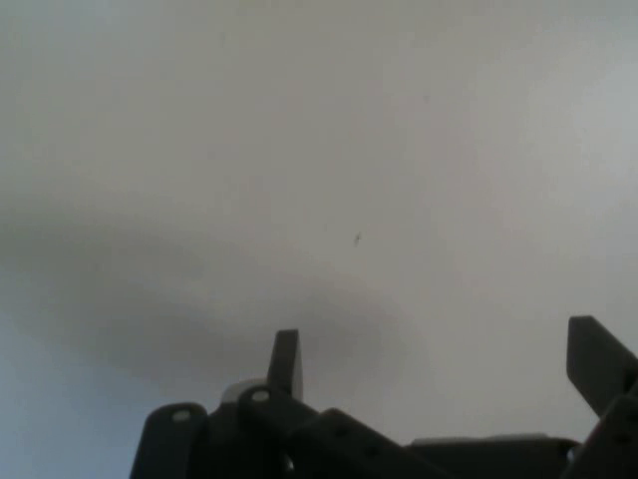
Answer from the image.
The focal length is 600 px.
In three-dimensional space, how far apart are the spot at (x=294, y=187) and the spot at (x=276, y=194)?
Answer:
10 millimetres
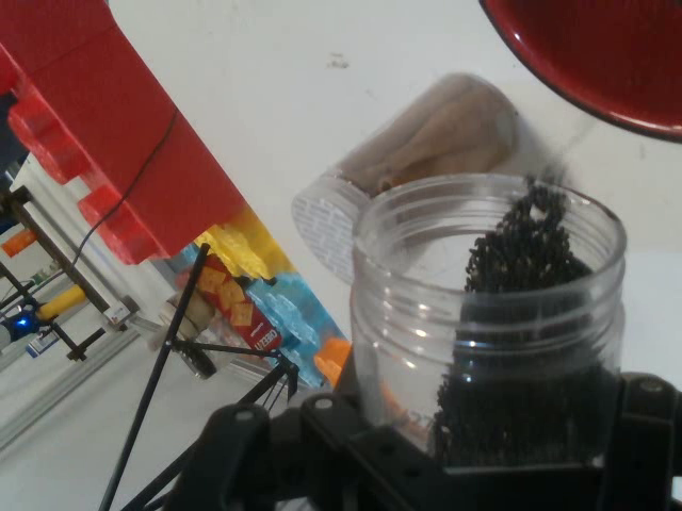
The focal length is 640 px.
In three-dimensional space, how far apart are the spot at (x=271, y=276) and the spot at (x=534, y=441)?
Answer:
871 millimetres
